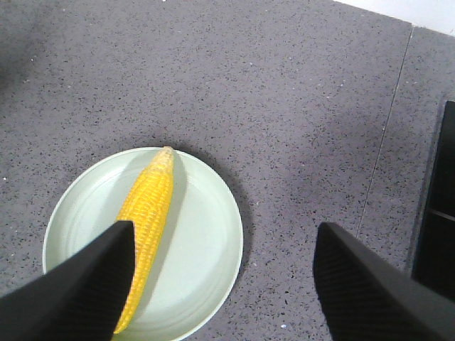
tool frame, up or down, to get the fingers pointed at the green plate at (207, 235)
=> Down
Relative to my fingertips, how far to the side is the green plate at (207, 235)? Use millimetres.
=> Left: 19 mm
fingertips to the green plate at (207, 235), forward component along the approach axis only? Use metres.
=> ~0.211 m
